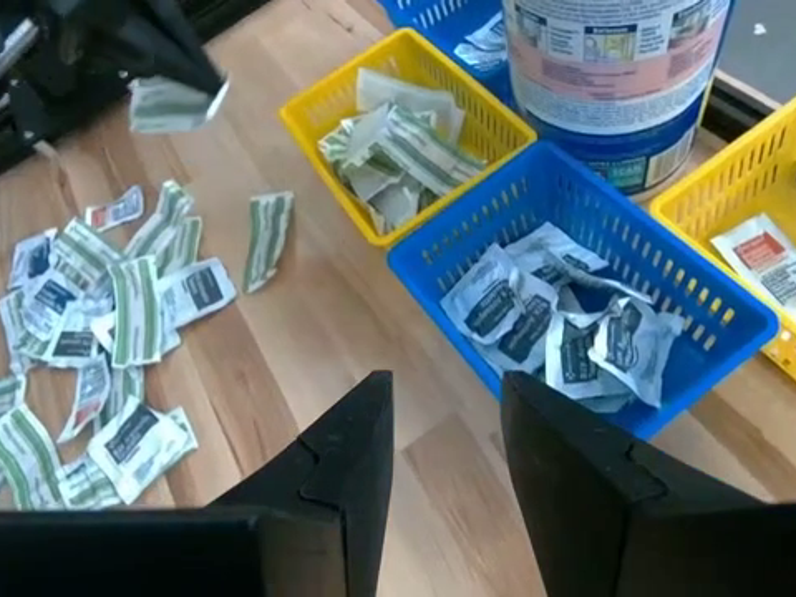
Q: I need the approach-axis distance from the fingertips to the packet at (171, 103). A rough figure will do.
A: Roughly 0.24 m.
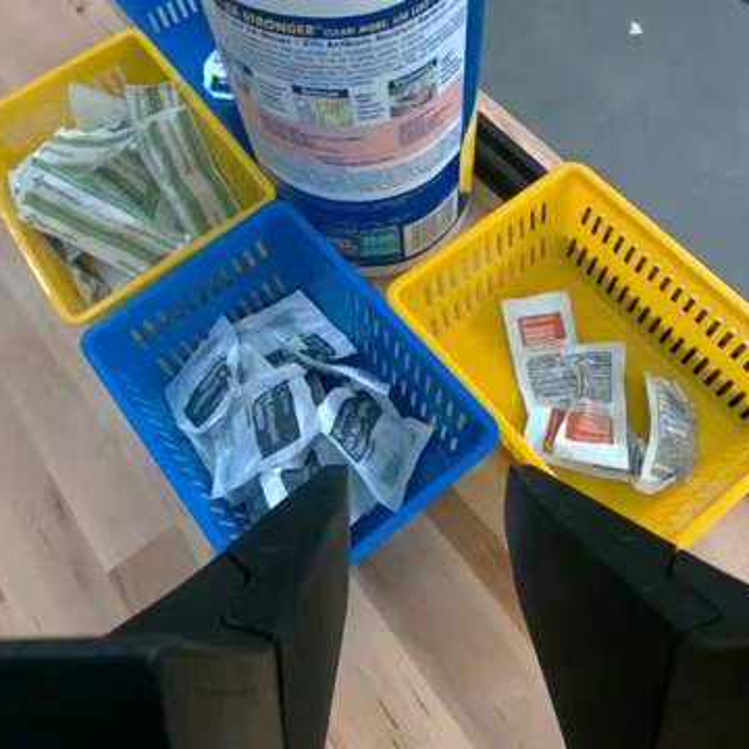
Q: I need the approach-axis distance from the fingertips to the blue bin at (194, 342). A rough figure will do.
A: Roughly 0.22 m.
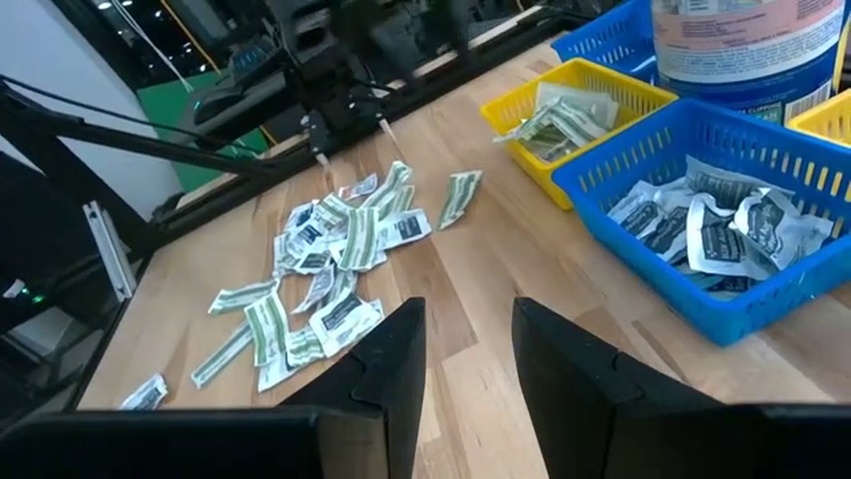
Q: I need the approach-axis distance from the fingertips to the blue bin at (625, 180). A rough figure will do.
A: Roughly 0.21 m.
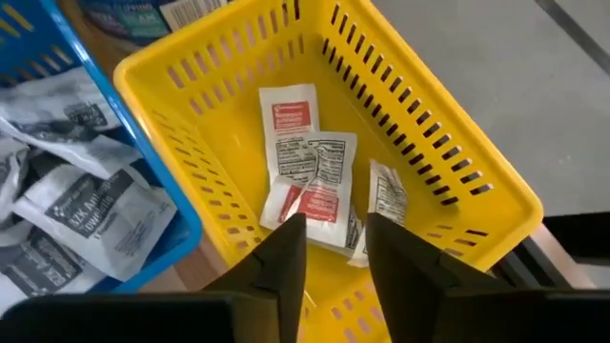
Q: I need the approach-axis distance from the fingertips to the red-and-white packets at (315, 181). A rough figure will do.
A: Roughly 0.06 m.
